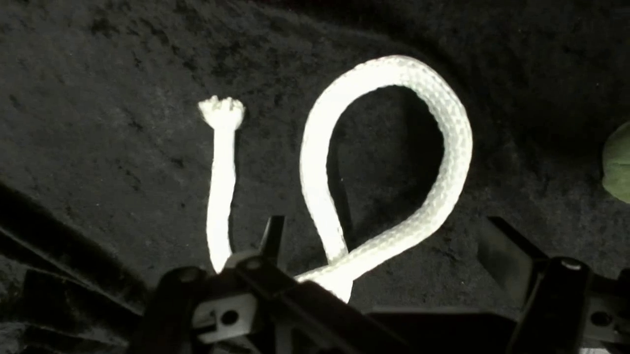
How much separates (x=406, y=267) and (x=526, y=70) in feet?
0.437

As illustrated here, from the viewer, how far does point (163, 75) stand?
0.205 metres

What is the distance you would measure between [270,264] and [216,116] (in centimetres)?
11.3

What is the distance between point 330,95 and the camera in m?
0.181

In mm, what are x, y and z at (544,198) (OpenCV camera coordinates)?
(126, 11, 200)

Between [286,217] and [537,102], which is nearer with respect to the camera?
[537,102]

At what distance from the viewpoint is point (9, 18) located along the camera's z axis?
8.04 inches

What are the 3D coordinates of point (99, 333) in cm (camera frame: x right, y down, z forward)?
(-15.4, 10.9, 25.6)

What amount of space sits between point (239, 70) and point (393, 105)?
8.6 cm

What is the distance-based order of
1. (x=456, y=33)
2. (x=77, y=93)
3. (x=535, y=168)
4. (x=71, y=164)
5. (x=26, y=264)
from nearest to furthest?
(x=456, y=33), (x=535, y=168), (x=77, y=93), (x=71, y=164), (x=26, y=264)

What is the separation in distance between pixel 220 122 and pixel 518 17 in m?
0.157

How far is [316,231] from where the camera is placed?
23.4 centimetres

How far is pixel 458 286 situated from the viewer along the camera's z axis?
0.234 meters

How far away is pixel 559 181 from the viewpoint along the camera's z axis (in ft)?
0.641

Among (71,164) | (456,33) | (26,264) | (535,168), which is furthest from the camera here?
(26,264)

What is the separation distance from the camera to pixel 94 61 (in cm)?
20.8

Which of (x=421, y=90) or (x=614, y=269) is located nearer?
(x=421, y=90)

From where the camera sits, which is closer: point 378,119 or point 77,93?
point 378,119

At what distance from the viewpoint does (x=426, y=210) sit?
0.201m

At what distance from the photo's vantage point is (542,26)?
0.547ft

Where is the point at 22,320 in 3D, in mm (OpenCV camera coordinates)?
(-213, 102, 261)
